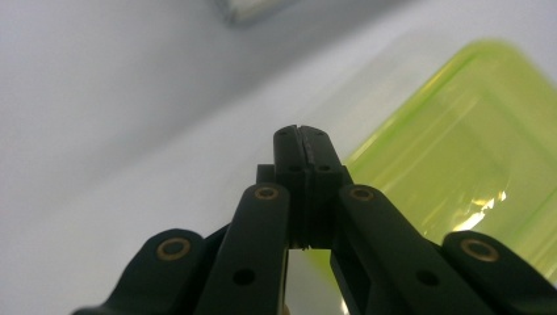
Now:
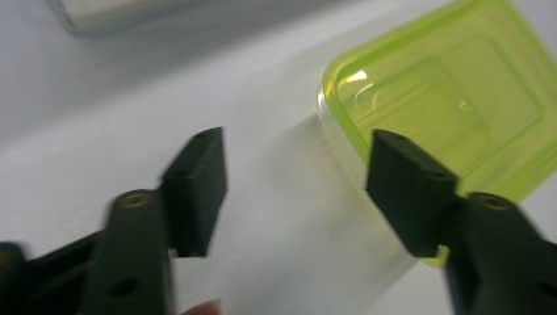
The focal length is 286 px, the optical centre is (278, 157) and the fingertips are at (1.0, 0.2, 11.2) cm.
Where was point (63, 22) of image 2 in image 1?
[224, 16]
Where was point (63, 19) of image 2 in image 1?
[226, 13]
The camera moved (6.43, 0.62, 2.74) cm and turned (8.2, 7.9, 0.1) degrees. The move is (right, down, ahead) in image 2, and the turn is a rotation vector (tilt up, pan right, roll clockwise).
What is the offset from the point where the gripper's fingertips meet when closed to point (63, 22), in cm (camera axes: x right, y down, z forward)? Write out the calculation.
Same point in image 1: (224, 16)
Lens distortion: small
With the camera's turn undone = (224, 16) rotated by (-8.2, -7.9, -0.1) degrees = (186, 60)
Parallax in x = 186 - 63 = 123 px
Pixels from centre = 186 - 278 = -92 px
Depth = (focal length * move right - pixels from centre * move ahead) / parallax = (286 * 6.43 - (-92) * 2.74) / 123 = (1838.98 - (-252.08)) / 123 = 2091.06 / 123 = 17.0 cm
Right of the camera = (x - centre x) * depth / focal length = (63 - 278) * 17.0 / 286 = -12.8 cm
Down from the camera = (y - centre y) * depth / focal length = (22 - 157) * 17.0 / 286 = -8.0 cm
Offset = (right, down, depth) - fingertips = (-12.8, -8.0, 17.0) - (1.0, 0.2, 11.2) = (-13.8, -8.2, 5.8) cm
Is that point where the fingertips would close? no
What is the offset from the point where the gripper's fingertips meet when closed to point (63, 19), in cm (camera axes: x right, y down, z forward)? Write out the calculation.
Same point in image 1: (226, 13)
Lens distortion: small
With the camera's turn undone = (226, 13) rotated by (-8.2, -7.9, -0.1) degrees = (188, 57)
Parallax in x = 188 - 63 = 125 px
Pixels from centre = 188 - 278 = -90 px
Depth = (focal length * move right - pixels from centre * move ahead) / parallax = (286 * 6.43 - (-90) * 2.74) / 125 = (1838.98 - (-246.6)) / 125 = 2085.58 / 125 = 16.7 cm
Right of the camera ≈ -12.7 cm
Down from the camera ≈ -8.2 cm
Offset = (right, down, depth) - fingertips = (-12.7, -8.2, 16.7) - (1.0, 0.2, 11.2) = (-13.7, -8.4, 5.5) cm
Is that point where the fingertips would close? no
